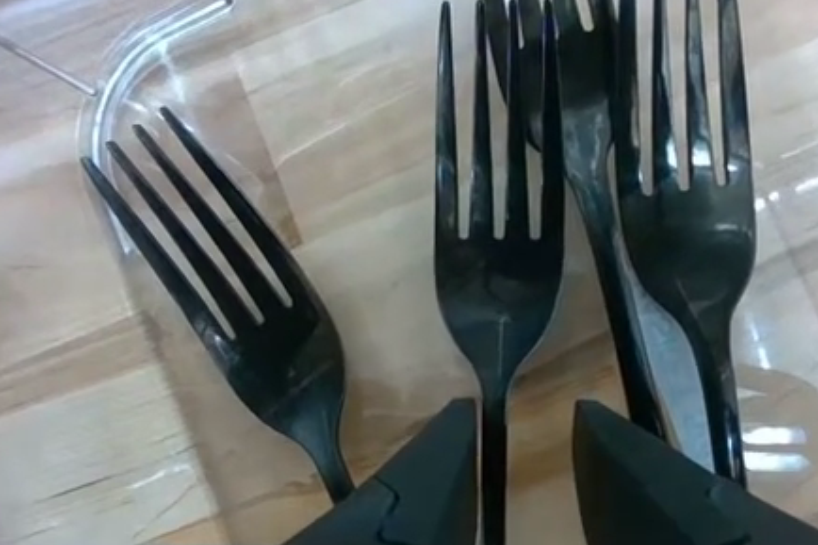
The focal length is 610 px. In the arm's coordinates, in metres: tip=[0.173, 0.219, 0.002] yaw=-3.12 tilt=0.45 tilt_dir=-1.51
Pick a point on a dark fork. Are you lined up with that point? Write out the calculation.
Dark fork: pixel (494, 257)
Spot straight below the gripper: (524, 421)
Gap right in the image ≈ -0.006 m
Gap up in the image ≈ 0.031 m
Image right, in the arm's axes = (cos(yaw), sin(yaw)) = (cos(-3.12), sin(-3.12)) = (-1.000, -0.022)
Image up, in the arm's axes = (-sin(yaw), cos(yaw)) = (0.022, -1.000)
Move = gap right × image right + gap up × image up = -0.006 × (-1.000, -0.022) + 0.031 × (0.022, -1.000) = (0.007, -0.031) m
New position = tip + move = (0.173, 0.219) + (0.007, -0.031) = (0.180, 0.188) m
Distance to move = √(0.007² + (-0.031)²) = 0.032 m
Lined up (within 0.02 m)? 0.032 ≥ 0.02, so no
